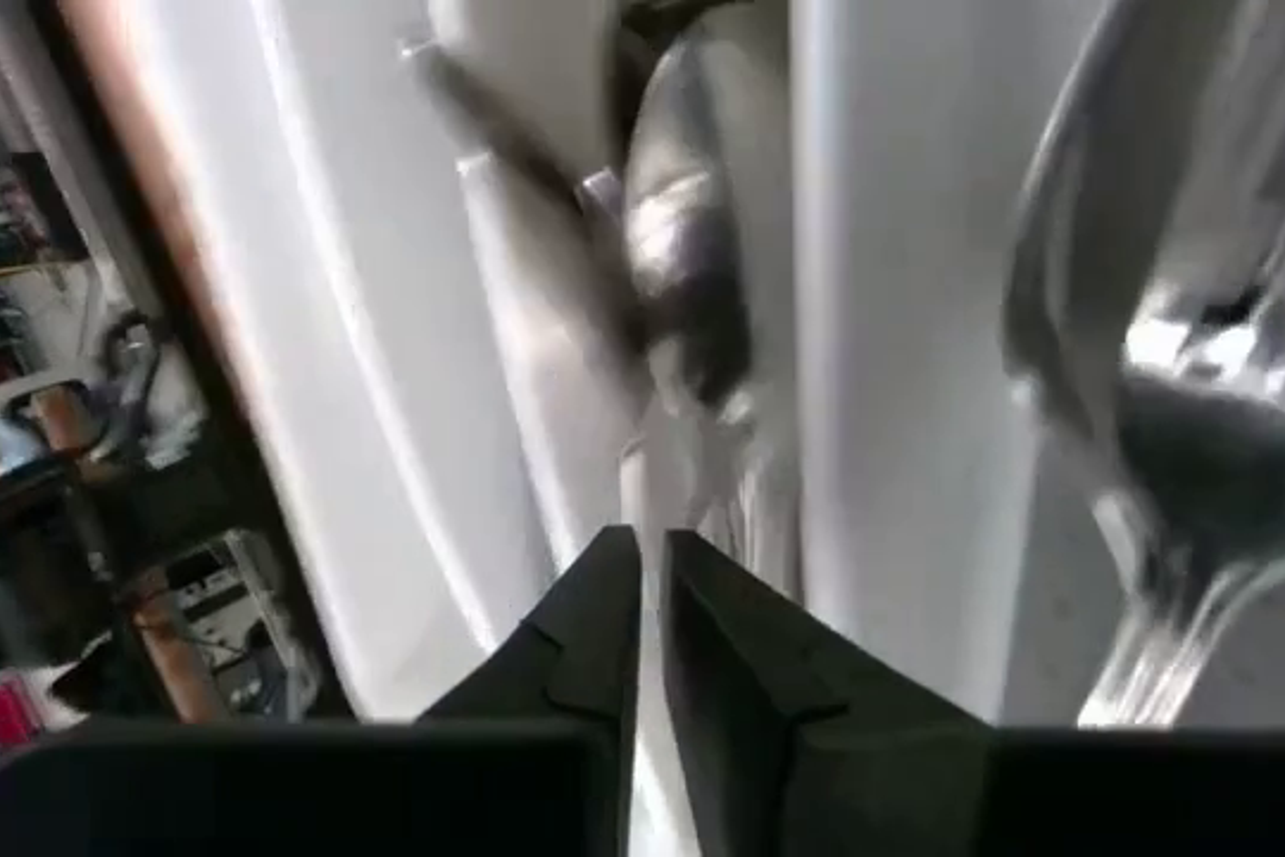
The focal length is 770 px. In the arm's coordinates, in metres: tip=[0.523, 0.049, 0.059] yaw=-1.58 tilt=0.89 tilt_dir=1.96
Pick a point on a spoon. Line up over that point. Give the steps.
Spoon: pixel (1179, 379)
Going straight down, the gripper lands at: (757, 490)
Offset right in the picture ~ 0.041 m
Offset up in the picture ~ 0.038 m
Picture right, in the arm's axes = (cos(yaw), sin(yaw)) = (cos(-1.58), sin(-1.58)) = (-0.009, -1.000)
Picture up, in the arm's axes = (-sin(yaw), cos(yaw)) = (1.000, -0.009)
Move = offset right * picture right + offset up * picture up = 0.041 * (-0.009, -1.000) + 0.038 * (1.000, -0.009) = (0.038, -0.041) m
Target = tip + move = (0.523, 0.049) + (0.038, -0.041) = (0.561, 0.008) m
Distance to move = sqrt(0.038**2 + (-0.041)**2) = 0.056 m
Lined up before the move (within 0.02 m)? 0.056 >= 0.02, so no
